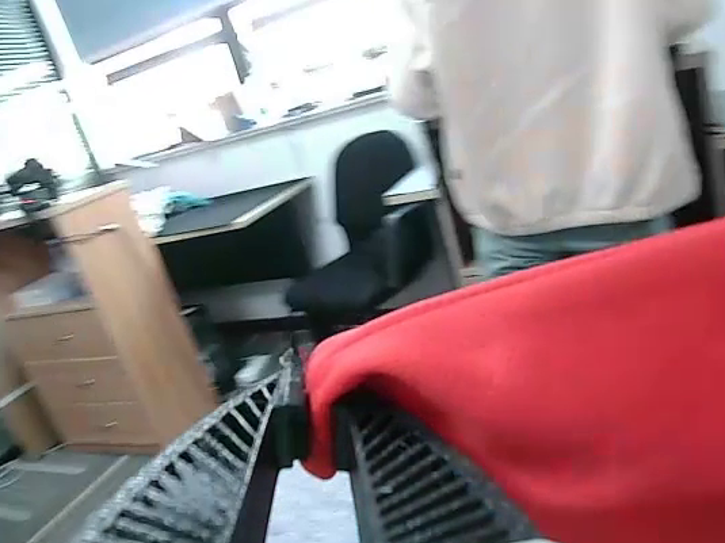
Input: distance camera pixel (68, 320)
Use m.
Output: 2.14 metres.
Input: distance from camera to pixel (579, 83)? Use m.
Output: 1.00 metres.
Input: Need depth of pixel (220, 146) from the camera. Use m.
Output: 2.87 metres.
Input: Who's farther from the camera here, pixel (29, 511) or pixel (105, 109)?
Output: Pixel (105, 109).
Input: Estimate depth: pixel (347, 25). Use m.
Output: 2.43 metres.
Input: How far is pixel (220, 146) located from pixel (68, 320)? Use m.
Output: 1.11 metres.
